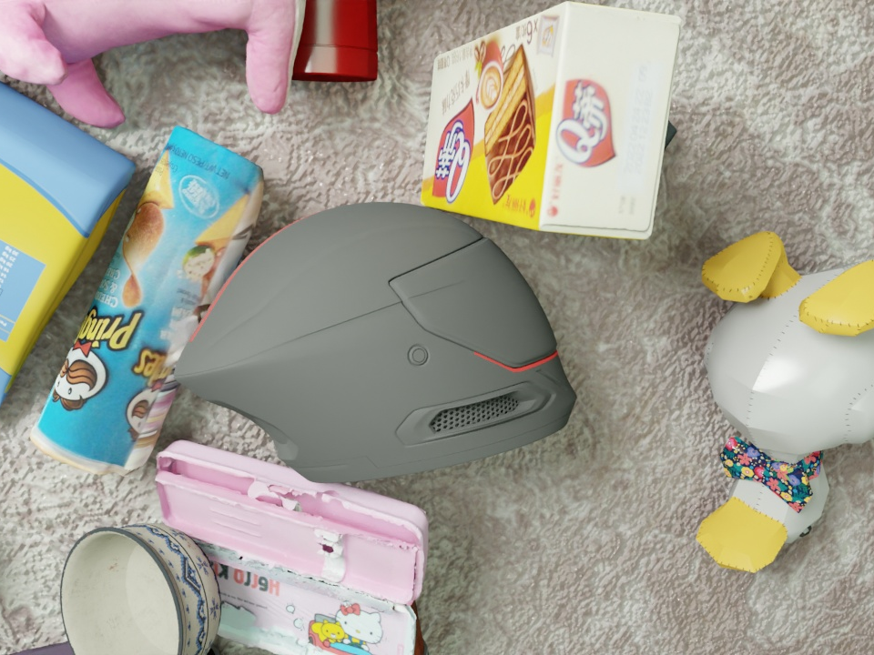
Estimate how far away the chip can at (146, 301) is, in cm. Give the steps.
Edges: (227, 149), (79, 469)
True size across the view ≈ 23.6 cm
Size in pixels = √((227 − 79)² + (469 − 149)²) = 353 px
Focal length ≈ 840 px
Depth = focal length × true size ÷ size in pixels = 840 × 23.6 ÷ 353 = 56.2 cm
